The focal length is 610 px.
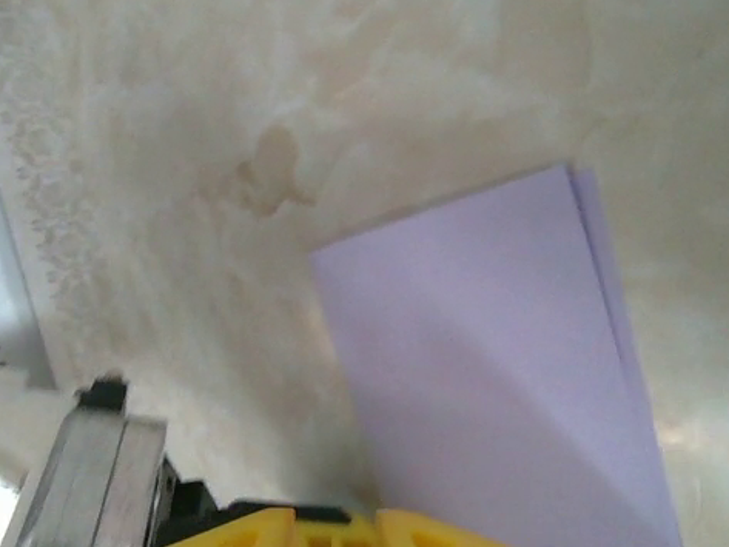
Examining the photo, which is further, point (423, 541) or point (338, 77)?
point (338, 77)

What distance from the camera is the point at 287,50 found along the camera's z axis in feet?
0.587

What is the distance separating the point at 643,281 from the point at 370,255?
0.252 feet

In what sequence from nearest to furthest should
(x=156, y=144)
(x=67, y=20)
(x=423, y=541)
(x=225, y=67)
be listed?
(x=423, y=541), (x=225, y=67), (x=156, y=144), (x=67, y=20)

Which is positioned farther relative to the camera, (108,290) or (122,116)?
(108,290)

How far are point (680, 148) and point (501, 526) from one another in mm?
104

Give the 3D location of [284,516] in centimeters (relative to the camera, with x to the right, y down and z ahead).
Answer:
(-1.1, 3.4, 8.3)

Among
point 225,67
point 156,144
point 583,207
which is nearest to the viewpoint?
point 583,207

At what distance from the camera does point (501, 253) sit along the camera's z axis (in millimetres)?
138

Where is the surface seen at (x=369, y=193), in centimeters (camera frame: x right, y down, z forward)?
(0.1, -2.2, 16.7)

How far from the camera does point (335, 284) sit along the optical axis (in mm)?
189

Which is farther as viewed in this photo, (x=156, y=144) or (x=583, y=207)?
(x=156, y=144)

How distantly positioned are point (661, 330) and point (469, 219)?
48mm

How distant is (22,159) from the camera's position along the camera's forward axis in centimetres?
48.0

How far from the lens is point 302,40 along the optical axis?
173 mm

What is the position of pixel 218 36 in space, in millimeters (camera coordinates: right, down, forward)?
(-49, -80, 206)

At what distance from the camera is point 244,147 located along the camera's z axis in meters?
0.210

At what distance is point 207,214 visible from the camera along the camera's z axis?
0.806 ft

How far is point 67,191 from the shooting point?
0.402 metres

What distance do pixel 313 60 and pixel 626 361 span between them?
0.369ft

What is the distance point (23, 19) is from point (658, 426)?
41.8 centimetres

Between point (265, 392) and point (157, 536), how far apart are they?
7.8 centimetres

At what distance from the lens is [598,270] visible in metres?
0.121
